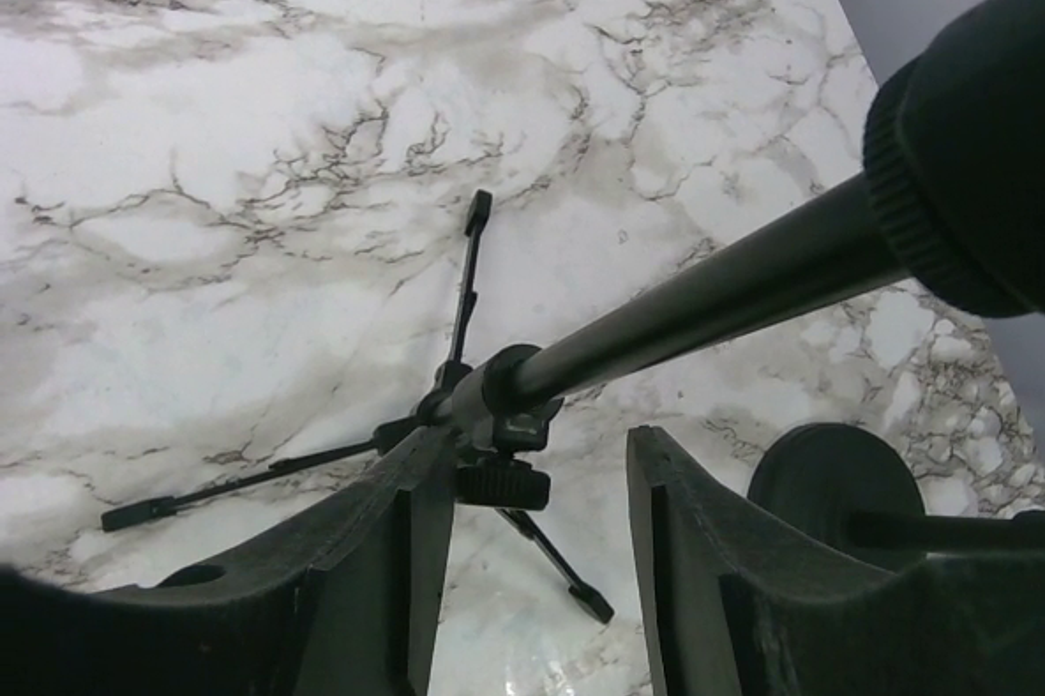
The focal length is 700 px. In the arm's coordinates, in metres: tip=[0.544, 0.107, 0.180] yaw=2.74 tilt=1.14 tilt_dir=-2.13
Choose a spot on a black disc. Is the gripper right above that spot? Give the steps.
Black disc: pixel (825, 472)
Where the gripper would land: (541, 445)
Gap right in the image ≈ 0.199 m
Gap up in the image ≈ 0.009 m, after correcting for the viewing angle (in raw pixels, the point is below the landing spot)
Image right, in the arm's axes = (cos(yaw), sin(yaw)) = (cos(2.74), sin(2.74)) = (-0.920, 0.391)
Image up, in the arm's axes = (-sin(yaw), cos(yaw)) = (-0.391, -0.920)
Move = gap right * image right + gap up * image up = 0.199 * (-0.920, 0.391) + 0.009 * (-0.391, -0.920) = (-0.187, 0.070) m
Goal = tip + move = (0.544, 0.107) + (-0.187, 0.070) = (0.357, 0.177) m
Distance to move = sqrt((-0.187)^2 + 0.070^2) = 0.200 m
Lined up (within 0.02 m)? 0.200 >= 0.02, so no
